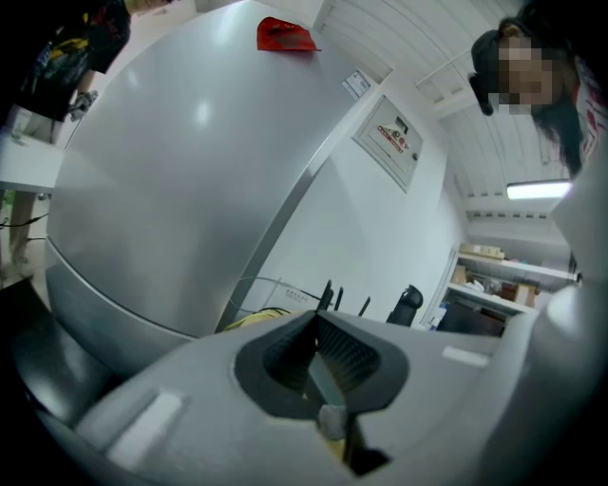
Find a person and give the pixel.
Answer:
(532, 84)

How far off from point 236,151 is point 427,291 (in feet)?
5.665

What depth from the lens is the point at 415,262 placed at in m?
0.782

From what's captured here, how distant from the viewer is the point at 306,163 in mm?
252

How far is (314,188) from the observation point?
1.839ft

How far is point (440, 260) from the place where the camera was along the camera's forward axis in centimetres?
114.9

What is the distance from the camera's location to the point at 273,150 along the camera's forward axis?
0.221 metres

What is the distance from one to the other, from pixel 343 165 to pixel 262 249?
20.44 inches

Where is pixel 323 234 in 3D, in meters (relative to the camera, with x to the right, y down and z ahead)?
(0.070, -0.024, 0.592)

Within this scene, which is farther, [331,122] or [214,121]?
[331,122]

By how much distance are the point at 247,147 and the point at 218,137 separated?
0.168 ft

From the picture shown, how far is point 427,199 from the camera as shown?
75.9 cm

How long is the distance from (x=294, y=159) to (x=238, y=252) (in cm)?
19.3

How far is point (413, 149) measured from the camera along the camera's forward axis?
2.257 feet

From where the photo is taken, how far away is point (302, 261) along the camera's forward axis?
22.93 inches

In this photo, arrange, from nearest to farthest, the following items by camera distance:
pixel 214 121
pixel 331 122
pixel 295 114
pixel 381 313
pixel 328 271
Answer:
1. pixel 214 121
2. pixel 295 114
3. pixel 331 122
4. pixel 328 271
5. pixel 381 313

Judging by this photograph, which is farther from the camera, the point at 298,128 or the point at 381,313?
the point at 381,313

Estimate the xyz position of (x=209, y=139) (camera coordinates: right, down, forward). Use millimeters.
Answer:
(-153, -160, 171)
